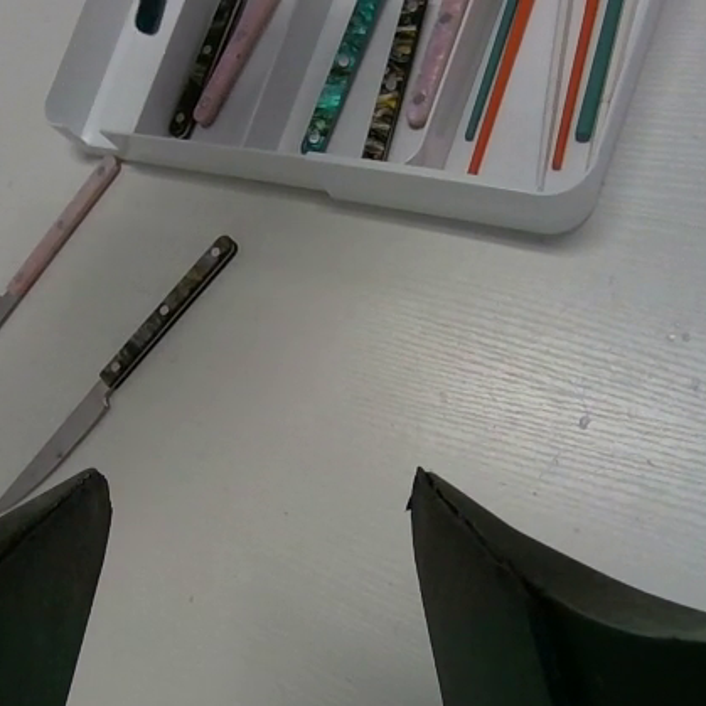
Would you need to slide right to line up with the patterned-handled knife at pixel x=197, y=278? nope
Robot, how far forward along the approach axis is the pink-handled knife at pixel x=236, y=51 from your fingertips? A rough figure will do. I'd say 35 cm.
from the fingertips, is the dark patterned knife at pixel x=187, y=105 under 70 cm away yep
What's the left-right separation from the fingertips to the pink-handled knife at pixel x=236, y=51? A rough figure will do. 3 cm to the left or so.
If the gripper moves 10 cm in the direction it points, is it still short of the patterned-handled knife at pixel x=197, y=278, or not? yep
